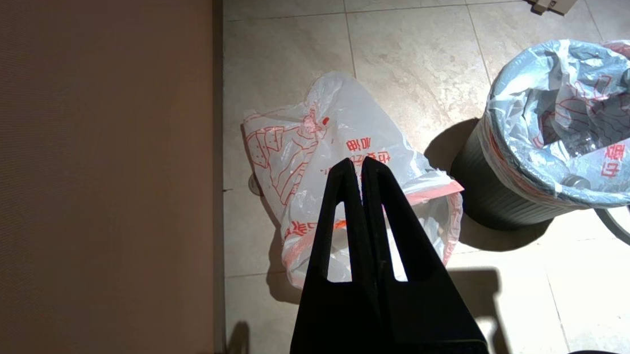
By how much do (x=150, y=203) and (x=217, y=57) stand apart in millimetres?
539

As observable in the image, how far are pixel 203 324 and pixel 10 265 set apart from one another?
0.363 meters

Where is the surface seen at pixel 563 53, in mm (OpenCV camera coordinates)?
(349, -174, 509)

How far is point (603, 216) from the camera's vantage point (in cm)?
69.8

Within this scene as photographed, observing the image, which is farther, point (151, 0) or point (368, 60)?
point (368, 60)

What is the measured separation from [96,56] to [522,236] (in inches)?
28.48

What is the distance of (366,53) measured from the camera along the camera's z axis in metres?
0.865

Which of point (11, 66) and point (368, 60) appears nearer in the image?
point (11, 66)

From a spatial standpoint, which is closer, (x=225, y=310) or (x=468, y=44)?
(x=225, y=310)

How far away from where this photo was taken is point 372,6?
92.1 centimetres

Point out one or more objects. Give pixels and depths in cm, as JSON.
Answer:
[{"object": "bin", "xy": [488, 202], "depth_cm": 60.3}]

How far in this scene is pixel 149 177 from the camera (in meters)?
0.354

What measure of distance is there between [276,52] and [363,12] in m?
0.243

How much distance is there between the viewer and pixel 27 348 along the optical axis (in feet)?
0.580

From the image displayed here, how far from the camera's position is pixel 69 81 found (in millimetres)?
234

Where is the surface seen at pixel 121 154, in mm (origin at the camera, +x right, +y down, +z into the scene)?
(-154, -18, 297)

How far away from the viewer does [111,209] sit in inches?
10.66

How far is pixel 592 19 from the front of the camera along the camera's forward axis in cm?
90.0
